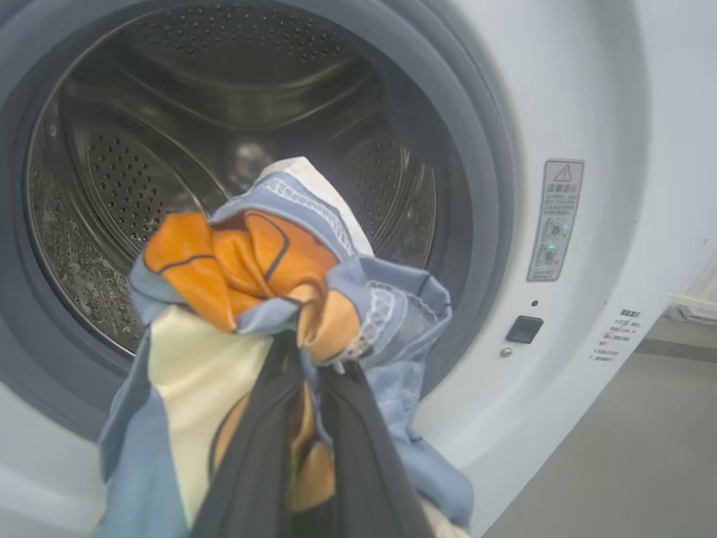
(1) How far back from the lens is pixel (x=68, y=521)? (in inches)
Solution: About 9.6 inches.
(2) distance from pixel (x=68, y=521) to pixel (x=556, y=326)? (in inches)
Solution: Around 15.2 inches.
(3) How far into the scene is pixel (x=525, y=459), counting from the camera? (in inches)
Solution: Maybe 11.8 inches.
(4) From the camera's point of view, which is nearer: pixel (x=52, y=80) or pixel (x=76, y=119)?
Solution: That would be pixel (x=52, y=80).
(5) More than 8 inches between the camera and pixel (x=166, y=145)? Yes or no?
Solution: Yes
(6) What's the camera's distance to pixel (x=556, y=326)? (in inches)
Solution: Looks like 9.8 inches.
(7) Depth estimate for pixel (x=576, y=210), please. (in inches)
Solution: I'd estimate 8.1 inches.
